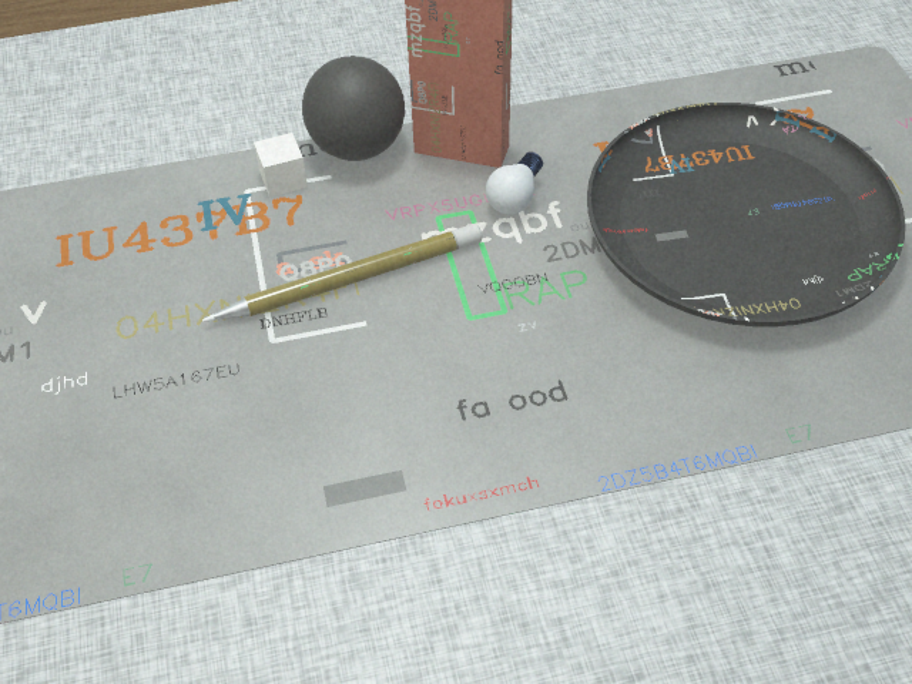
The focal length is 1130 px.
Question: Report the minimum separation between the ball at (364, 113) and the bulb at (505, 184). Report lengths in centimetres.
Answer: 5.8

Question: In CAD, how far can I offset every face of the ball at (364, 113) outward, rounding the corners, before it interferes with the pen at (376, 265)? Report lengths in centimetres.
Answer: 6.4

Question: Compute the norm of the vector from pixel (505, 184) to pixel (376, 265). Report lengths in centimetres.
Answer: 8.0

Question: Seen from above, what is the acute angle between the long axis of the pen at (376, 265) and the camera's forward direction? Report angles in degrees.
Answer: 68

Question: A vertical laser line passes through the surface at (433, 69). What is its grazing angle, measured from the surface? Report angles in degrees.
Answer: 0

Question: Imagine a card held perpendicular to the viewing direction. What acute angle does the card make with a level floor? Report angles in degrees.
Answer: 39

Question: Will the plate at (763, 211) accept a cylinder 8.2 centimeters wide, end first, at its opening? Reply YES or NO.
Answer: YES

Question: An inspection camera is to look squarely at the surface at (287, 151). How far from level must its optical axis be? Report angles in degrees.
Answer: 90

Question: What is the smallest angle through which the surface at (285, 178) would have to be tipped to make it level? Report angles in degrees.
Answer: 90

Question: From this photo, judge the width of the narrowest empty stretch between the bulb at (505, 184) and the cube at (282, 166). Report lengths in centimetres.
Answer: 10.0

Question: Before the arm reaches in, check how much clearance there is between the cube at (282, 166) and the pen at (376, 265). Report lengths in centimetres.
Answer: 7.0

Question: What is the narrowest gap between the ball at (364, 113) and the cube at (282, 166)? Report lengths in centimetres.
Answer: 0.8

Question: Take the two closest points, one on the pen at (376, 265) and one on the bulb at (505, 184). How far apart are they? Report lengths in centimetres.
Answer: 1.5

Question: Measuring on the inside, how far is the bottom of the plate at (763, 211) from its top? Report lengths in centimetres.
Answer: 1.3

